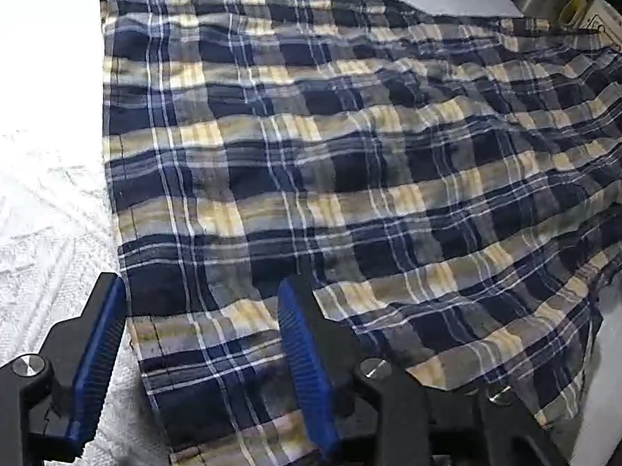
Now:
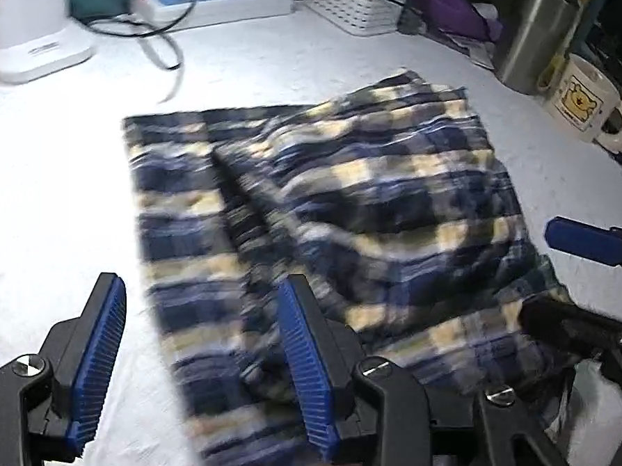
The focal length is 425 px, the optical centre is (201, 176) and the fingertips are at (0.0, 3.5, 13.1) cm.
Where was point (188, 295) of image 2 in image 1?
[154, 164]
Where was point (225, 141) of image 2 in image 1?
[215, 15]
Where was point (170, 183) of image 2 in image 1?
[148, 52]
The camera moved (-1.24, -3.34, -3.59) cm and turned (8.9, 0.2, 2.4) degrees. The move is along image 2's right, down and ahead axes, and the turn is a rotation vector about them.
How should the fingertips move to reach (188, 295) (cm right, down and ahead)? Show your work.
In image 1: (154, 164)
Lens distortion: small
Without the rotation = (154, 164) rotated by (-8.9, -0.2, -2.4) degrees = (153, 232)
Parallax in y = 232 − 295 = -63 px
Pixels from centre = 232 − 176 = 56 px
Depth = (focal length × move down − pixels from centre × move ahead) / parallax = (425 × (-3.34) − 56 × (-3.59)) / (-63) = (-1419.5 − (-201.04)) / (-63) = -1218.46 / (-63) = 19.3 cm
Right of the camera ≈ -0.6 cm
Down from the camera ≈ 5.6 cm
From the fingertips = (right, down, depth) − fingertips = (-0.6, 5.6, 19.3) − (0.0, 3.5, 13.1) = (-0.6, 2.1, 6.2) cm
Between the fingers? no
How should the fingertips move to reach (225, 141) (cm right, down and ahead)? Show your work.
In image 1: (215, 15)
Lens distortion: too large to triangulate
Depth ≈ 27.8 cm
Right of the camera = (x − centre x) × depth / focal length = (225 − 201) × 27.8 / 425 = 1.6 cm
Down from the camera = (y − centre y) × depth / focal length = (141 − 176) × 27.8 / 425 = -2.3 cm
From the fingertips = (right, down, depth) − fingertips = (1.6, -2.3, 27.8) − (0.0, 3.5, 13.1) = (1.6, -5.8, 14.7) cm
Between the fingers? no
